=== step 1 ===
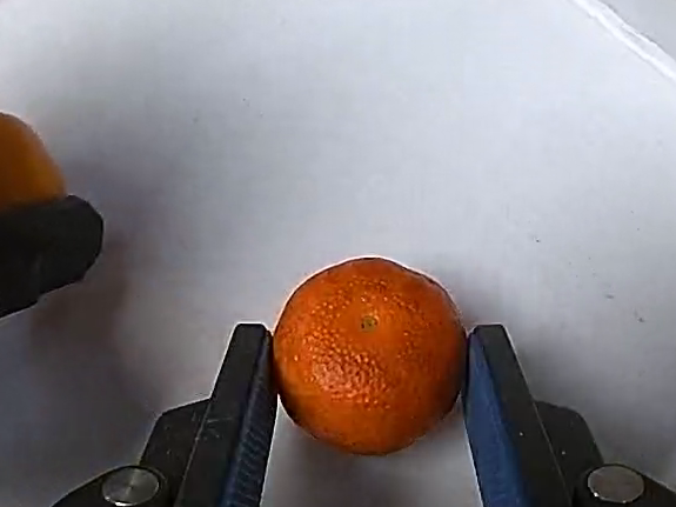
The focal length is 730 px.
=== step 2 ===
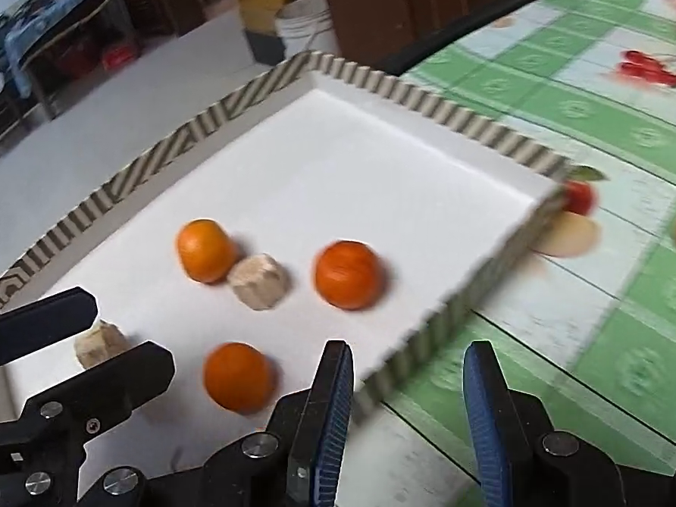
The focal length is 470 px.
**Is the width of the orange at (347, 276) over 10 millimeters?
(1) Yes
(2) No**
1

